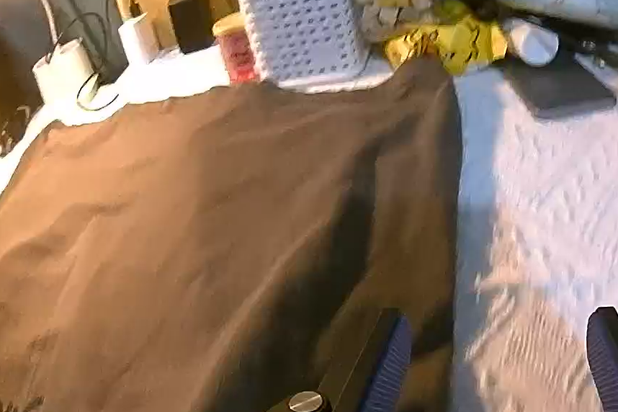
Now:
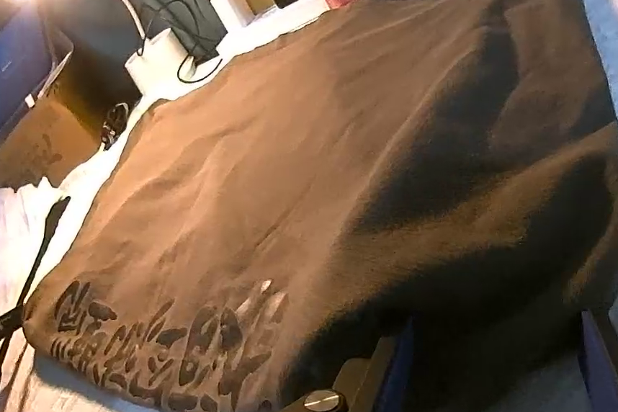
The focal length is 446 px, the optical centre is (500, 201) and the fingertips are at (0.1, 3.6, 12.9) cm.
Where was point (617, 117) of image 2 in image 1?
[453, 339]
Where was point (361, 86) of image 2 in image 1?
[222, 217]
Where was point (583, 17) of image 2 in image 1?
[454, 189]
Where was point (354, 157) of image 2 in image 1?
[201, 320]
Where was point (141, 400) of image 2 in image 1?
out of view
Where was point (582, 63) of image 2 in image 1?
[435, 263]
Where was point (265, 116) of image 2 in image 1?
[137, 207]
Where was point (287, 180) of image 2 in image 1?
[139, 316]
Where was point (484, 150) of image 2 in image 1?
[310, 369]
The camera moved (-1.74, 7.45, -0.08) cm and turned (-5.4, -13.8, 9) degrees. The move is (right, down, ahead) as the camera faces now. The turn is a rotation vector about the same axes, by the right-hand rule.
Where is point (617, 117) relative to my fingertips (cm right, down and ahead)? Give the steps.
Same point in image 1: (453, 339)
Lens distortion: small
Corrected for the turn = (453, 339) rotated by (5.4, 13.8, -9) degrees = (579, 292)
Parallax in y = 292 − 117 = 175 px
Pixels from centre = 292 − 201 = 91 px
Depth = (focal length × move down − pixels from centre × move ahead) / parallax = (446 × 7.45 − 91 × (-0.08)) / 175 = (3322.7 − (-7.28)) / 175 = 3329.98 / 175 = 19.0 cm
Right of the camera ≈ 5.2 cm
Down from the camera ≈ -3.7 cm
From the fingertips = (right, down, depth) − fingertips = (5.2, -3.7, 19.0) − (0.1, 3.6, 12.9) = (5.1, -7.3, 6.1) cm
If I closed now, would that point be between the fingertips? no
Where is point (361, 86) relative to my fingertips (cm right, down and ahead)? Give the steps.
Same point in image 1: (222, 217)
Lens distortion: too large to triangulate
Depth by eye ≈ 24.6 cm
Right of the camera ≈ -8.1 cm
Down from the camera ≈ -6.7 cm
From the fingertips = (right, down, depth) − fingertips = (-8.1, -6.7, 24.6) − (0.1, 3.6, 12.9) = (-8.2, -10.3, 11.7) cm
If I closed now, would that point be between the fingertips? no
